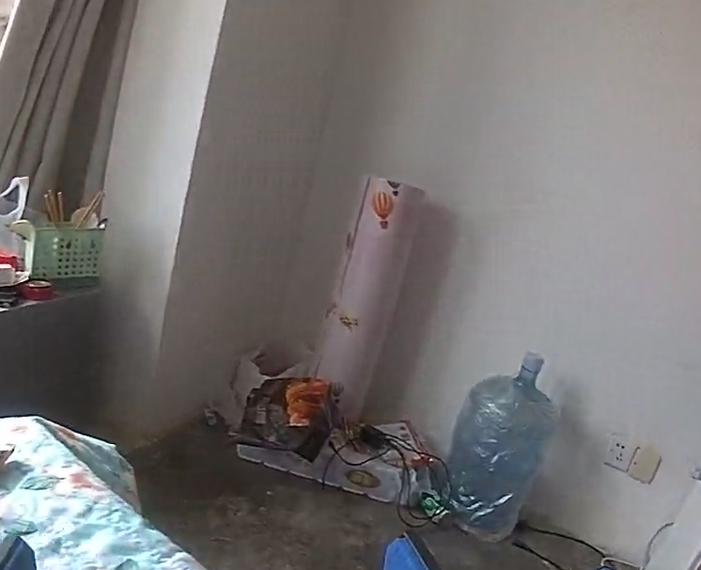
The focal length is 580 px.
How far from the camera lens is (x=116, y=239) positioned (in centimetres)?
140.4

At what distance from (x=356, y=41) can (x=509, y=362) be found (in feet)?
3.568

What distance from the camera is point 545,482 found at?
5.386 ft

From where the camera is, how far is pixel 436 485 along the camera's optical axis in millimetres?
1530

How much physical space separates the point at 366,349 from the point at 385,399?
26.9 centimetres

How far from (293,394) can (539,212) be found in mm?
874

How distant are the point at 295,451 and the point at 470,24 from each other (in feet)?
4.381

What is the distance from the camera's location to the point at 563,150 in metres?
1.569

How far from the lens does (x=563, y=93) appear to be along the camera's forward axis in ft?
5.091

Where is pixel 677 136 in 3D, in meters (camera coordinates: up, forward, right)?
(0.459, 1.436, 0.955)

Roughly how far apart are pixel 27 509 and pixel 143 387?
106.1 cm

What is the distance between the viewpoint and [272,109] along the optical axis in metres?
1.524

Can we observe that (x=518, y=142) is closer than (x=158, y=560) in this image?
No

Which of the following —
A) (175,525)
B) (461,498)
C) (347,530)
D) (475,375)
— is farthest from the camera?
(475,375)

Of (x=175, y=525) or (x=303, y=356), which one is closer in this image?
(x=175, y=525)

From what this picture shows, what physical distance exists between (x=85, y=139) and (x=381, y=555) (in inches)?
51.03

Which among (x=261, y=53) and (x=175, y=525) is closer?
(x=175, y=525)

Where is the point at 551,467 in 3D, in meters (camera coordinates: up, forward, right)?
(-0.516, 1.635, 0.634)

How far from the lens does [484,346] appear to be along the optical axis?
1693mm

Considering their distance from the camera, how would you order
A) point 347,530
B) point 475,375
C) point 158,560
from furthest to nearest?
point 475,375
point 347,530
point 158,560

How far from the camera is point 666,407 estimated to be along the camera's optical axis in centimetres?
149.7

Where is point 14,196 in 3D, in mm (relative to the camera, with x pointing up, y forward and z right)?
(236, 1167, -754)

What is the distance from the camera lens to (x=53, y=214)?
122.3 cm
